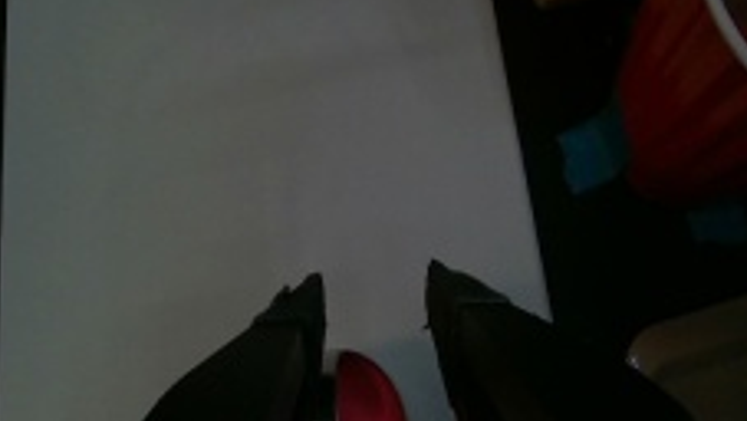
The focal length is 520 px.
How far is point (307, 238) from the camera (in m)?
0.235
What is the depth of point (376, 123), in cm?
24.1
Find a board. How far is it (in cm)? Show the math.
Pixel: (225, 179)
Edges: (0, 230), (536, 245)
Apparent size = sqrt((536 - 0)^2 + (245 - 230)^2) = 536 px
Physical size ≈ 25.6 cm
Depth = focal length * physical size / apparent size = 520 * 25.6 / 536 = 24.8 cm
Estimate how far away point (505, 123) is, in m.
0.234
